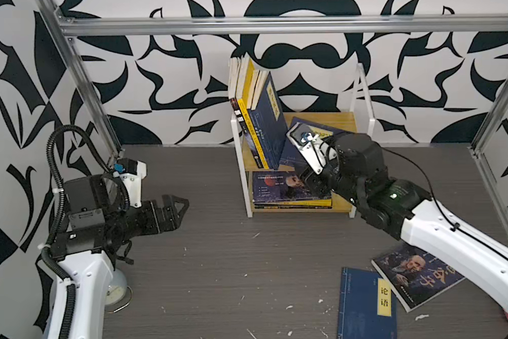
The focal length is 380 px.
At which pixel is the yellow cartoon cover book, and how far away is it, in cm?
(250, 121), 79.3 cm
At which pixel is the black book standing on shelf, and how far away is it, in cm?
(237, 111), 77.2 cm
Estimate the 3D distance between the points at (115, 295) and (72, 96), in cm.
56.2
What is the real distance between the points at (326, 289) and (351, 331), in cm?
11.4
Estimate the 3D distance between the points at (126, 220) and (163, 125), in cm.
61.7
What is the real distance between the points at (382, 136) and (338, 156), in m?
0.708
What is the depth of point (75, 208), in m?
0.599
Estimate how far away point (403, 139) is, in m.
1.281
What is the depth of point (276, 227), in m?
1.026
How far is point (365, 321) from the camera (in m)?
0.864
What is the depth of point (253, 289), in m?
0.933
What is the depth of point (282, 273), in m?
0.956
